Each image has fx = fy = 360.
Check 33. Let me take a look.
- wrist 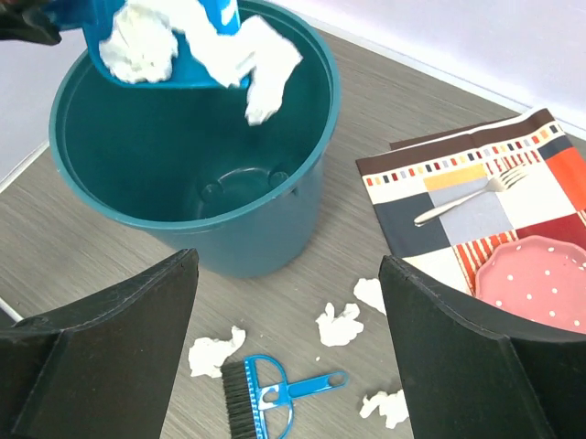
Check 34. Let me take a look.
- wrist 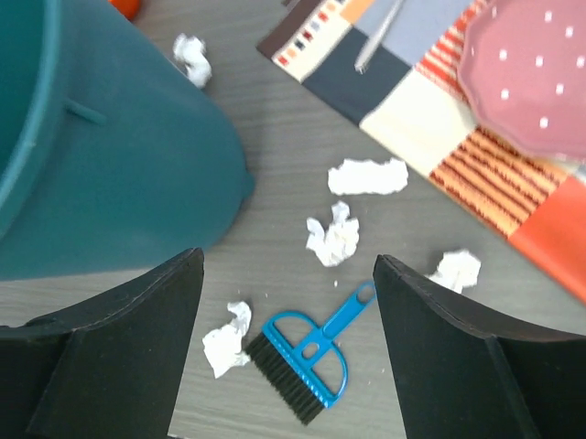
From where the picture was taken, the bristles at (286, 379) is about 37.8 cm away.
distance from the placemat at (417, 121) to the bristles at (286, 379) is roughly 30.4 cm
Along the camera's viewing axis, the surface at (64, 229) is 20.5 cm out.
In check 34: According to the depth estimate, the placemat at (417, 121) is 37.1 cm from the camera.
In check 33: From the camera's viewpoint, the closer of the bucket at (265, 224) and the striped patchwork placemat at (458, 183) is the bucket.
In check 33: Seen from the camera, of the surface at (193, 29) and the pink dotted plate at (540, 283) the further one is the pink dotted plate at (540, 283).
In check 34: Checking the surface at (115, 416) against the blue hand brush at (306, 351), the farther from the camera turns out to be the blue hand brush at (306, 351).
